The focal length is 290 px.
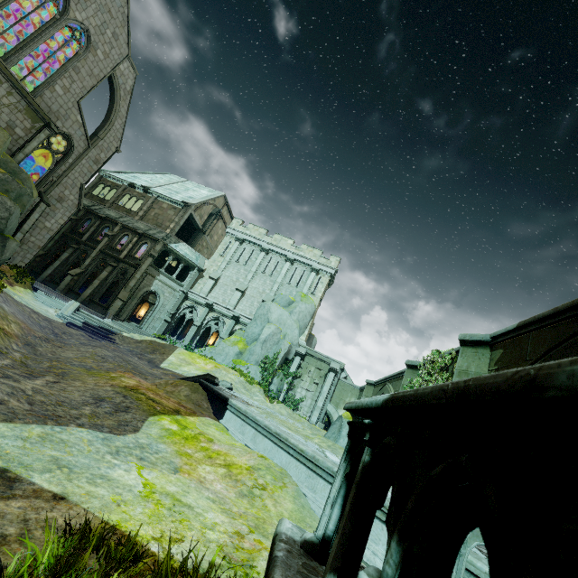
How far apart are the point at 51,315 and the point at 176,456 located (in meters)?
16.3

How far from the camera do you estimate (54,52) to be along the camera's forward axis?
20.4m

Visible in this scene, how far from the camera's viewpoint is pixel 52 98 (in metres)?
21.2

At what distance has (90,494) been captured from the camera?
3461 millimetres

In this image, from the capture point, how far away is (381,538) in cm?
507

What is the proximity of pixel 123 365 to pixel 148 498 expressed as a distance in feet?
34.2

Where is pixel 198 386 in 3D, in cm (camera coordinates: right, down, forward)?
(-370, 400, 1180)

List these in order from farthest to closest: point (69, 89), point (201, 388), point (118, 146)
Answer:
point (118, 146)
point (69, 89)
point (201, 388)

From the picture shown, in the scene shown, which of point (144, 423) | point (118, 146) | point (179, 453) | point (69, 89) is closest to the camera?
point (179, 453)

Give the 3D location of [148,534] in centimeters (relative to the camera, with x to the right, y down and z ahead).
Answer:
(-153, 268, 316)

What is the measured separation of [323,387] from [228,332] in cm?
1076

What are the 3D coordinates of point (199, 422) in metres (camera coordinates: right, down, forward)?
(-2.74, 4.07, 8.82)

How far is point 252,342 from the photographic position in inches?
1098

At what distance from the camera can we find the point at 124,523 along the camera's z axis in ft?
10.4

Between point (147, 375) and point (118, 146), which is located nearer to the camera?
point (147, 375)

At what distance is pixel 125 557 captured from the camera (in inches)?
98.0

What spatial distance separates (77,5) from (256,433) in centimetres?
3041

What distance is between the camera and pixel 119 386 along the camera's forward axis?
892 centimetres

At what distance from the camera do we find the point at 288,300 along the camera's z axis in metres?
29.9

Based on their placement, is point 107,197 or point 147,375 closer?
point 147,375

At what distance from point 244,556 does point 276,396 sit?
23.4 meters

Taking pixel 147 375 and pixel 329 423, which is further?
pixel 329 423

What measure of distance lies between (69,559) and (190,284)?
30.7m
